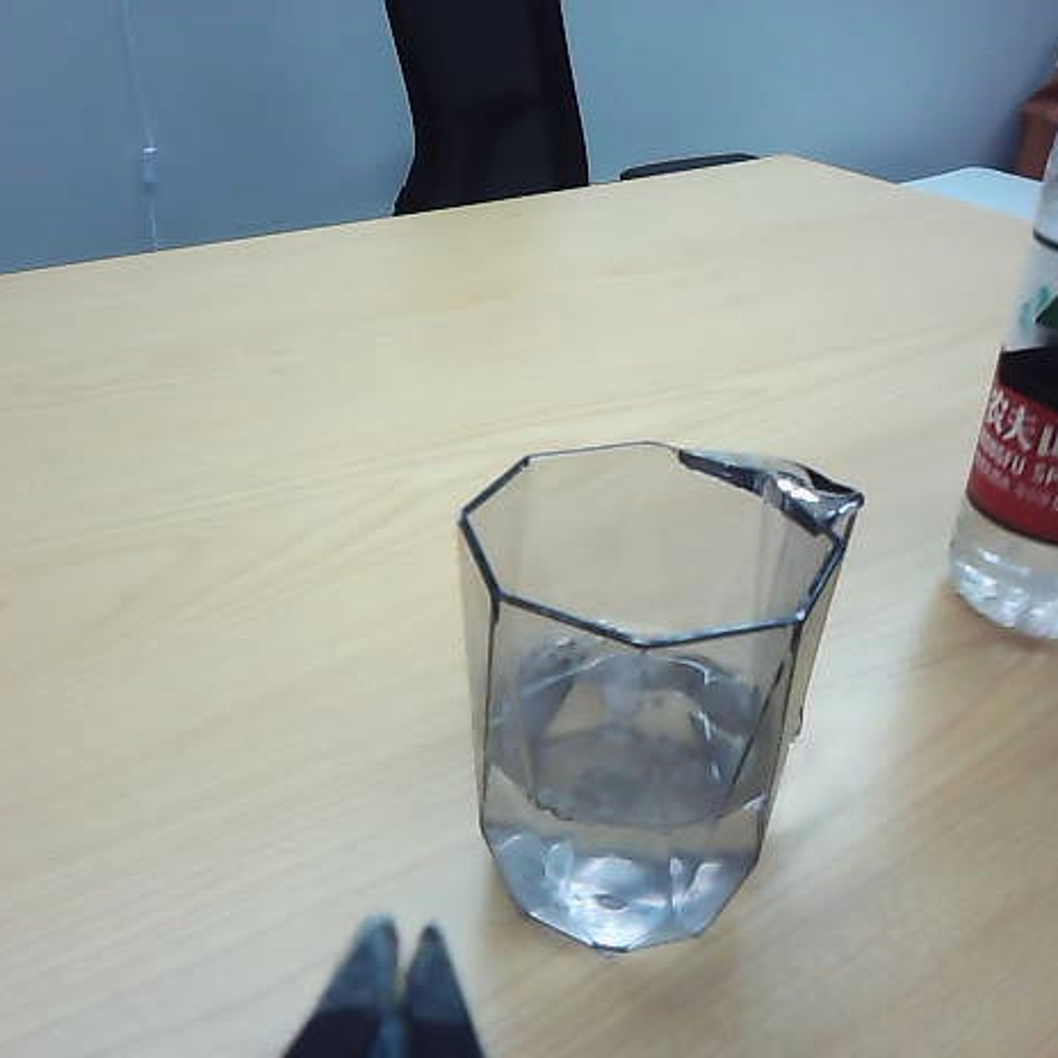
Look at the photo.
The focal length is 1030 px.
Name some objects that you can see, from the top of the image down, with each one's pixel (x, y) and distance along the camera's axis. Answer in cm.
black office chair: [491, 90]; 143.2 cm
clear octagonal glass cup: [644, 621]; 26.6 cm

